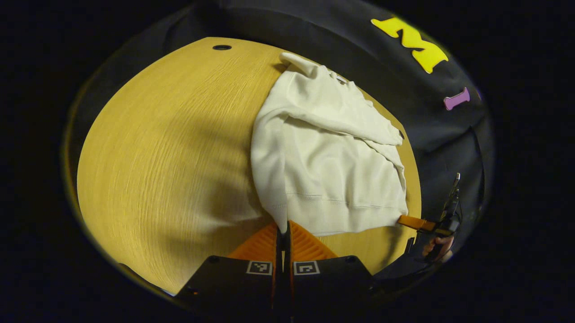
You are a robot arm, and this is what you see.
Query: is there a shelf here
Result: No.
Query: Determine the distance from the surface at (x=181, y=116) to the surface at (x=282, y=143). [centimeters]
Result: Roughly 15 cm.
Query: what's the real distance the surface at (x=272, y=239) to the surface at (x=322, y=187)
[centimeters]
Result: Roughly 11 cm.
